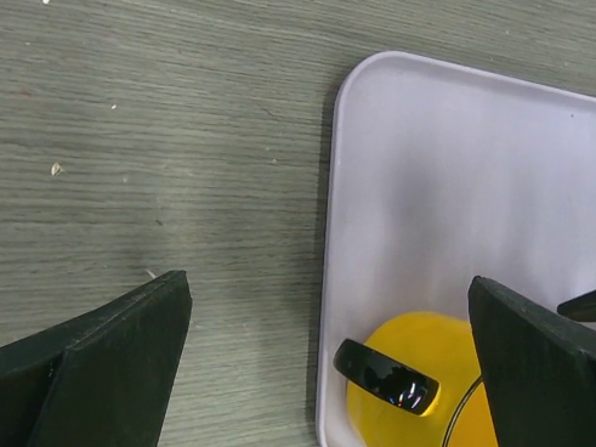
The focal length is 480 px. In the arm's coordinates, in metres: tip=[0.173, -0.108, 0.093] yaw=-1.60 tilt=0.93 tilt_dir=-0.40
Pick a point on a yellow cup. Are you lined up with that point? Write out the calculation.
Yellow cup: pixel (416, 403)
Spot straight below the gripper: (251, 257)
Gap right in the picture ≈ 0.039 m
Gap up in the picture ≈ -0.048 m
Picture right, in the arm's axes = (cos(yaw), sin(yaw)) = (cos(-1.60), sin(-1.60)) = (-0.029, -1.000)
Picture up, in the arm's axes = (-sin(yaw), cos(yaw)) = (1.000, -0.029)
Move = gap right × picture right + gap up × picture up = 0.039 × (-0.029, -1.000) + (-0.048) × (1.000, -0.029) = (-0.049, -0.038) m
New position = tip + move = (0.173, -0.108) + (-0.049, -0.038) = (0.124, -0.146) m
Distance to move = √((-0.049)² + (-0.038)²) = 0.062 m
Lined up (within 0.02 m)? 0.062 ≥ 0.02, so no
